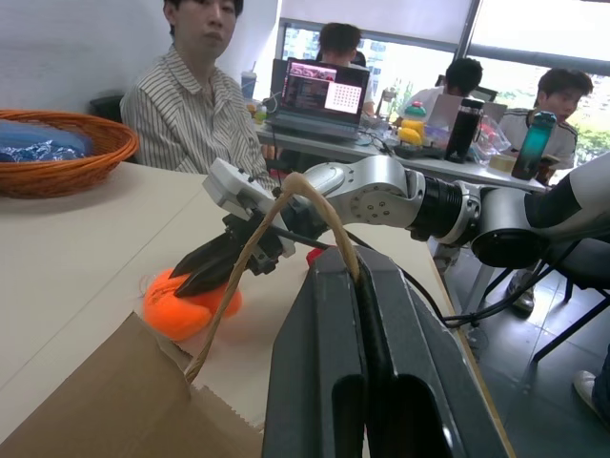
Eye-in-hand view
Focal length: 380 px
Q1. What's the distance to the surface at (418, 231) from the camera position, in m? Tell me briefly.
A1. 0.396 metres or so.

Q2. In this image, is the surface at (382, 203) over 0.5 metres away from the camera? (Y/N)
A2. N

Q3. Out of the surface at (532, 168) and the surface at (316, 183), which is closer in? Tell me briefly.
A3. The surface at (316, 183).

